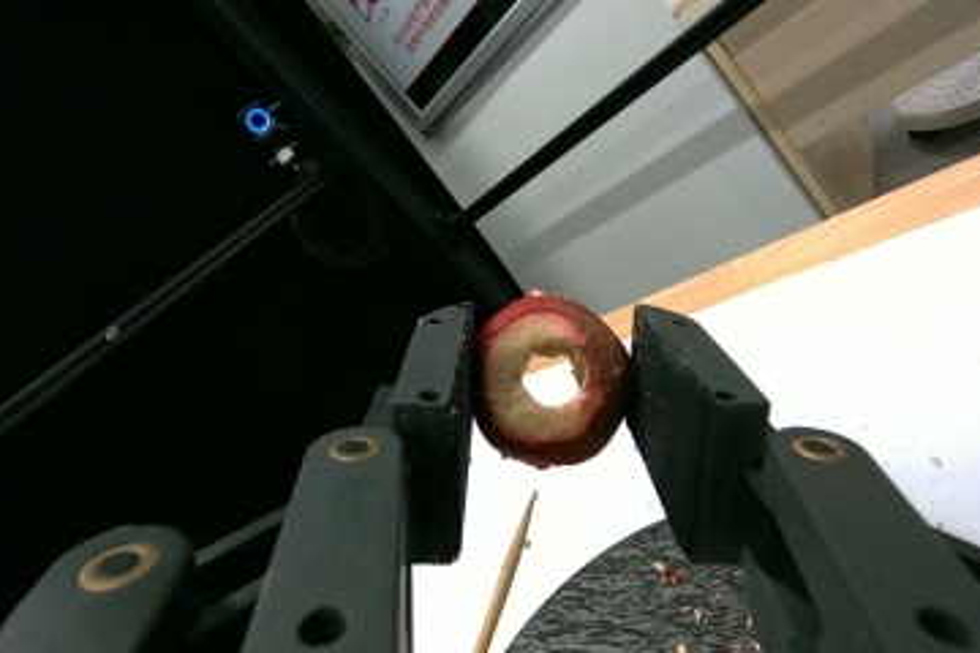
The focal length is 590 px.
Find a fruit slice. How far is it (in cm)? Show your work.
Location: (543, 433)
Edge pixels: (549, 464), (556, 298)
Size in the image = sqrt((556 - 549)^2 + (464 - 298)^2) = 166 px
Physical size: about 3.1 cm
Depth = focal length * physical size / size in the image = 590 * 3.1 / 166 = 11.0 cm
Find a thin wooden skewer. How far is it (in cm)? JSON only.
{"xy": [494, 608], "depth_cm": 33.4}
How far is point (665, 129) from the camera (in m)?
1.36
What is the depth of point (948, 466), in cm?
20.7
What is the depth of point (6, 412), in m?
0.94
